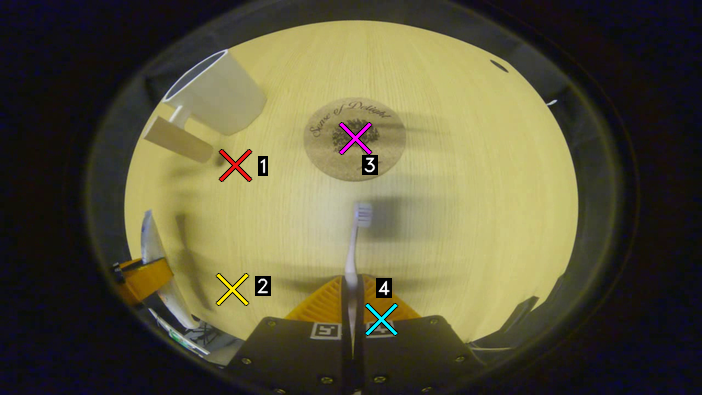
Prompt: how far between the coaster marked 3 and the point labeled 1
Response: 135mm.

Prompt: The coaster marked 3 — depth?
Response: 153mm.

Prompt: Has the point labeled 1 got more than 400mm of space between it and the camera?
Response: No.

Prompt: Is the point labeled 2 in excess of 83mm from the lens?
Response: Yes.

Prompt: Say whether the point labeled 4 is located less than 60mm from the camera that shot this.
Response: No.

